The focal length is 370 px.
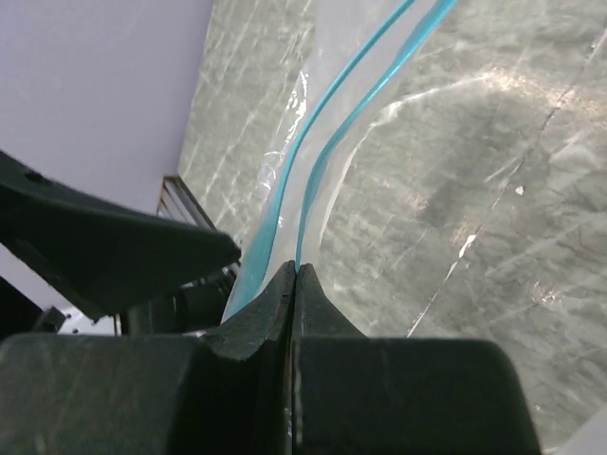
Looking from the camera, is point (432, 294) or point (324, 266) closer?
point (432, 294)

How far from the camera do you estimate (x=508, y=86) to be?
0.238 metres

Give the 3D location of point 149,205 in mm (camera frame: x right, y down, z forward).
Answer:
(-311, -39, 717)

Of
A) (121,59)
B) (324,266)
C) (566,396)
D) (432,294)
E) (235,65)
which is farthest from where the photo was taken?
(121,59)

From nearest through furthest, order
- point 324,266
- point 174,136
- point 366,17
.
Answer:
1. point 366,17
2. point 324,266
3. point 174,136

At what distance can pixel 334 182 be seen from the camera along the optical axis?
1.184ft

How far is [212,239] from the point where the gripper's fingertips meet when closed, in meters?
0.036

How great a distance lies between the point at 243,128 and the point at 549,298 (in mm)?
393

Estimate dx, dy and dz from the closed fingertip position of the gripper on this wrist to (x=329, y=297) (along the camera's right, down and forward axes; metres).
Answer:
(0.024, 0.053, 0.223)

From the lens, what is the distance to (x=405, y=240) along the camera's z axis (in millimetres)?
302

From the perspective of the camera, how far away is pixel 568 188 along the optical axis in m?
0.215

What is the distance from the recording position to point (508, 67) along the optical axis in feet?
0.781

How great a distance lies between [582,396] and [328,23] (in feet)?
1.177

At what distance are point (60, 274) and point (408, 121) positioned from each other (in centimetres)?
25.4

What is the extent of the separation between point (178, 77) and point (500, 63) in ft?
1.704

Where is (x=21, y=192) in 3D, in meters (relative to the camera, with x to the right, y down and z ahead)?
(-0.103, -0.012, 0.131)

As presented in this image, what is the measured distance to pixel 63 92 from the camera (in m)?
0.533

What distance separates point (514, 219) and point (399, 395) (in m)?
0.242

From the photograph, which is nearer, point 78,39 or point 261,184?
point 261,184

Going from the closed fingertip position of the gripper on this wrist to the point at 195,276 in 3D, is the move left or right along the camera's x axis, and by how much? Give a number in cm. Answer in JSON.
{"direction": "left", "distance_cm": 4.3}

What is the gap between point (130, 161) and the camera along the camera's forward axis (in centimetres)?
64.5

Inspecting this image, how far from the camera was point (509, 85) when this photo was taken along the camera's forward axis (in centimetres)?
23.8

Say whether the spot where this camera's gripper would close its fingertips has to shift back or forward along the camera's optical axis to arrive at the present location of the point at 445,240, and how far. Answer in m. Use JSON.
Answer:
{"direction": "forward", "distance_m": 0.126}

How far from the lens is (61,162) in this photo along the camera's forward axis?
582 mm

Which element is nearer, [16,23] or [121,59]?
[16,23]

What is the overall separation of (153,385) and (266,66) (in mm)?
462

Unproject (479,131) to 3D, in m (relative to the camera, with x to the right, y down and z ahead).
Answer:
(0.115, -0.064, 0.254)
